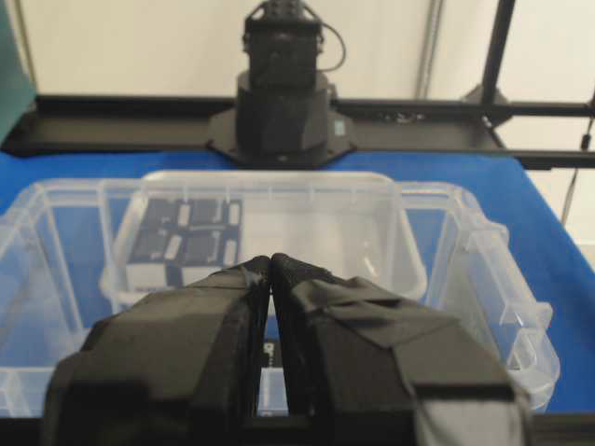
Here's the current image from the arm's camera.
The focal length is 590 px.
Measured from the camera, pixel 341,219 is 426 mm away.
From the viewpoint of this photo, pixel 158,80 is 1363 mm away.
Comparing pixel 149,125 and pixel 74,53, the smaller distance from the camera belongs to pixel 149,125.
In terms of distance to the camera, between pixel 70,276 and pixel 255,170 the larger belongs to pixel 255,170.
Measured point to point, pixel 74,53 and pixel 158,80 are 195 mm apart.
